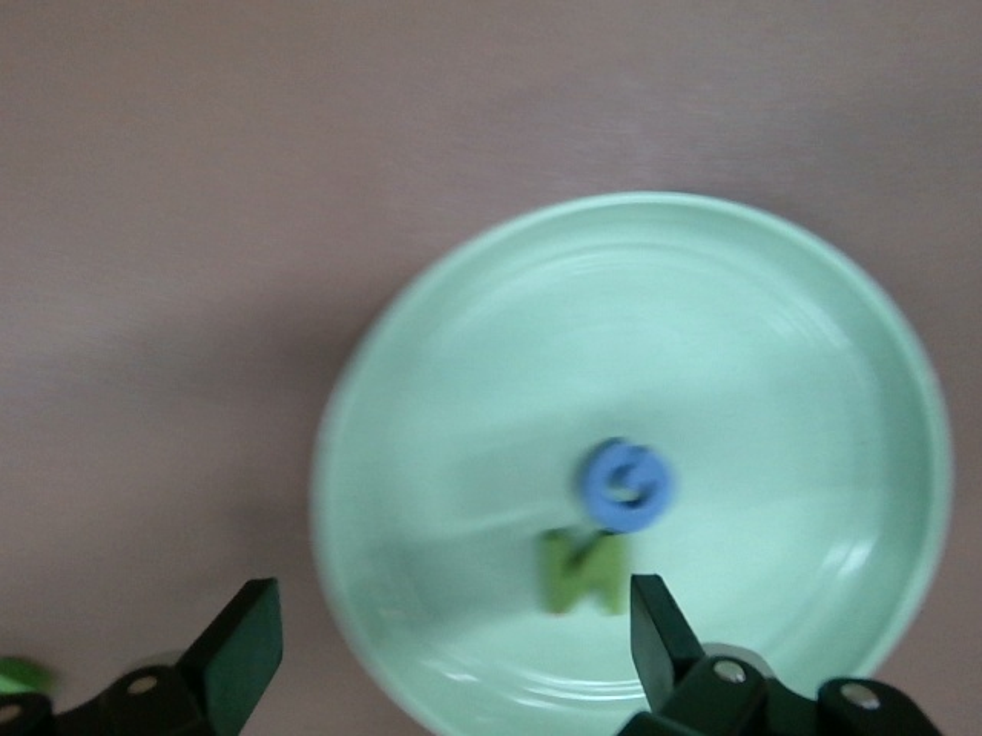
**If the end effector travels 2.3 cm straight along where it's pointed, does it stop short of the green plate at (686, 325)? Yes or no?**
yes

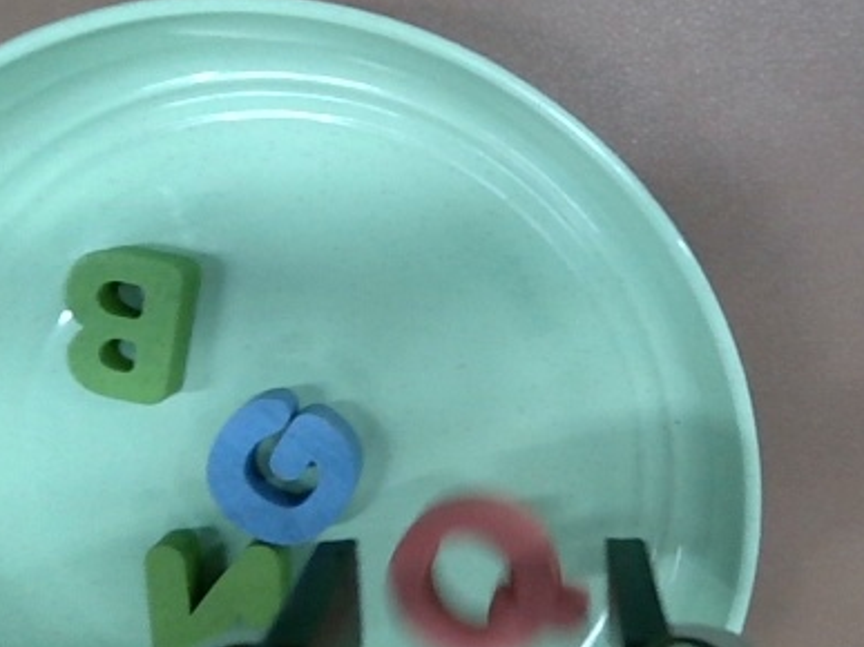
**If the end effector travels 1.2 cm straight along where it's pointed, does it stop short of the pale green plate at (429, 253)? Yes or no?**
yes

